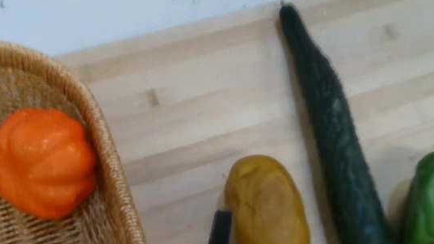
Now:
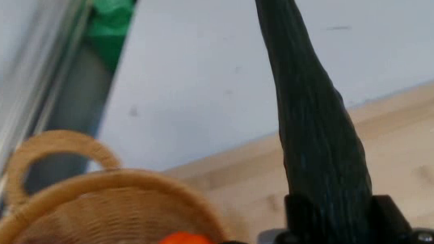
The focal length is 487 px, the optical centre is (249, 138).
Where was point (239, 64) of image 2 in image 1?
out of view
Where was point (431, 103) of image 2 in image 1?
[322, 7]
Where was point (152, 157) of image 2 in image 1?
hidden
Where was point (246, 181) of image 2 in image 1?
[125, 75]
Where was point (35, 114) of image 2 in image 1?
out of view
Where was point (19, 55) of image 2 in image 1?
out of view
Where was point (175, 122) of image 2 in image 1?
[47, 16]
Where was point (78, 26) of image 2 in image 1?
out of view
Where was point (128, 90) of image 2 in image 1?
out of view
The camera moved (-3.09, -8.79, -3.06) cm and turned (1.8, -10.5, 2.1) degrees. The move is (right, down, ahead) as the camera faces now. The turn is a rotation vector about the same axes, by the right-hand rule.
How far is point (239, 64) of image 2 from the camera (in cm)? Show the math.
Match in image 1: out of view, so can't triangulate
Estimated depth: about 63.0 cm
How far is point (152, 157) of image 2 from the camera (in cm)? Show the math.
Match in image 1: hidden, so can't triangulate
Estimated depth: about 57.4 cm
